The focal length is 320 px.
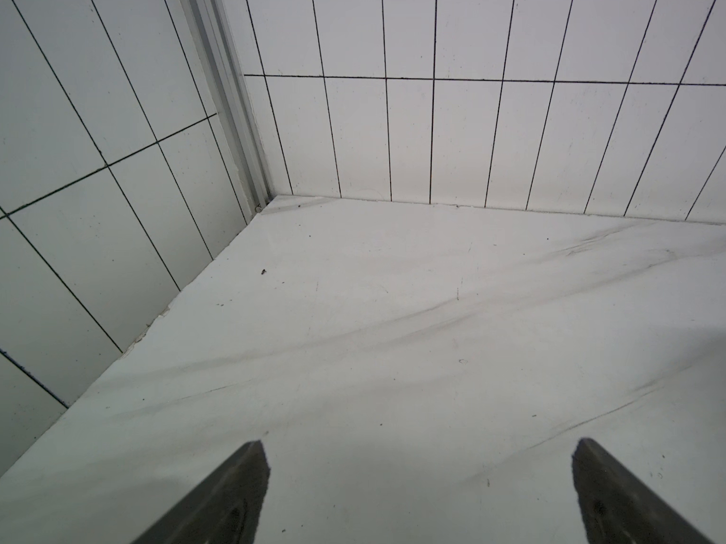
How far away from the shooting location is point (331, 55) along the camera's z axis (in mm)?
378

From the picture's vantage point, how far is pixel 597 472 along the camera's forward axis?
0.073 meters

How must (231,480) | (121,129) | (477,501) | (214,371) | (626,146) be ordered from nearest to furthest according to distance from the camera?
1. (231,480)
2. (477,501)
3. (214,371)
4. (121,129)
5. (626,146)

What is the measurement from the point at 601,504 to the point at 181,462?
0.213 metres

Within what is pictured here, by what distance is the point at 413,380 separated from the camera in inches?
8.63

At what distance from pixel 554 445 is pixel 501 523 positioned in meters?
0.054

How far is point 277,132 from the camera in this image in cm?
44.7

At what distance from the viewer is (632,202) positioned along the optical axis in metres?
0.370

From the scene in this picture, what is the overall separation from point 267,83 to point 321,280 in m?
0.261

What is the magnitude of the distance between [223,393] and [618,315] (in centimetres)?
30.8

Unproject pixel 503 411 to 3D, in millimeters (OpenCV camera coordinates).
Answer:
(90, 84, 194)

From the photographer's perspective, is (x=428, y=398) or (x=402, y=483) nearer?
(x=402, y=483)

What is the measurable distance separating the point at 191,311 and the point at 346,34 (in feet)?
1.032

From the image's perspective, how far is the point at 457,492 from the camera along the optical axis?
16.7cm

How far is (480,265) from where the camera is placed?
0.306 meters

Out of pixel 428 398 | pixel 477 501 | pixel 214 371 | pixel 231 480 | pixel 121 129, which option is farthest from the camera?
pixel 121 129

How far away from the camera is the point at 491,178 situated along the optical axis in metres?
0.402

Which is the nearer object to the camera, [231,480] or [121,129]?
[231,480]

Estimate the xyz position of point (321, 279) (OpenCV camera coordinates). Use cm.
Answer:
(-3.6, 0.7, 31.1)

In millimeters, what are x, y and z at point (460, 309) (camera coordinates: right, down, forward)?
(84, 30, 264)

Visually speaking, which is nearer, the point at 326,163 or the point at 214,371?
the point at 214,371

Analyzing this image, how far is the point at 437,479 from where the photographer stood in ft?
0.567

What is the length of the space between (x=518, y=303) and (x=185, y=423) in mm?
257
